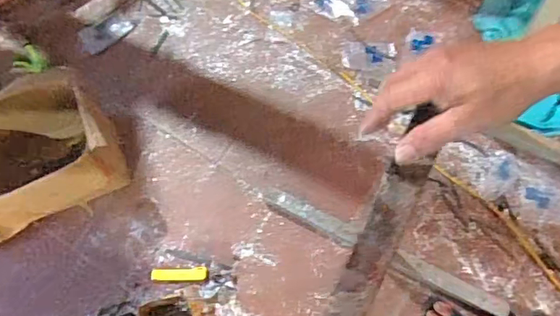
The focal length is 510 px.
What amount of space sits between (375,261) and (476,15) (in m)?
1.22

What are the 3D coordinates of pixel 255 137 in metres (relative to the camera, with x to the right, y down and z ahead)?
(-0.068, -0.058, 1.439)

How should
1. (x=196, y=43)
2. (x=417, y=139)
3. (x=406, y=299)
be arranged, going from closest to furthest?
1. (x=417, y=139)
2. (x=406, y=299)
3. (x=196, y=43)

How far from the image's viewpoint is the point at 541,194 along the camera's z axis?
129.2 centimetres

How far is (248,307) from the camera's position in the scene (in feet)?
4.18

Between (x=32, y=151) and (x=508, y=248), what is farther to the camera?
(x=32, y=151)

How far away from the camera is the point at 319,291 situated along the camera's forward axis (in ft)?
4.16

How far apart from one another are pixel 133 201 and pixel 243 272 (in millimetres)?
370

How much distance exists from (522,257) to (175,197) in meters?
0.90

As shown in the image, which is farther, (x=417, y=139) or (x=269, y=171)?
(x=269, y=171)

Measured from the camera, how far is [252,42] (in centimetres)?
153.7

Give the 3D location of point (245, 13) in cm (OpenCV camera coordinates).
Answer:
(-10.6, -44.5, 157.8)

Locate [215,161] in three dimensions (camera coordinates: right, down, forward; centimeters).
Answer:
(-18.0, 0.9, 142.4)

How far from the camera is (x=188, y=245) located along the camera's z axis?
1.34 metres

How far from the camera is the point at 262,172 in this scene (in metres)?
1.40

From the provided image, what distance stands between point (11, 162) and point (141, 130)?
34.6cm

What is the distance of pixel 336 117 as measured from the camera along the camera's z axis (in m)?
1.43

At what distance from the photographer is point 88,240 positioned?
1367 millimetres

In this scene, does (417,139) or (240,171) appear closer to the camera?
(417,139)

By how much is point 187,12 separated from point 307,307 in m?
0.95

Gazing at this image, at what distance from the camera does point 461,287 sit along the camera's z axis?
123.0cm

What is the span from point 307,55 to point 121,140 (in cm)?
58.8

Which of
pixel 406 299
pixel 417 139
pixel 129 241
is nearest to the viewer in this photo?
pixel 417 139
